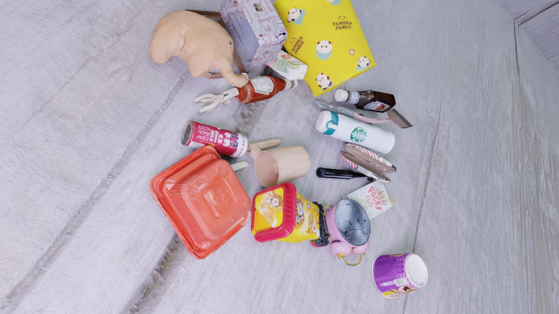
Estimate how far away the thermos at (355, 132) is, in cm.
107.9
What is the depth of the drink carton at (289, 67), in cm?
102.4
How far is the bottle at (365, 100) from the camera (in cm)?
119.4
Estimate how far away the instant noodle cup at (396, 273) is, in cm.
99.6
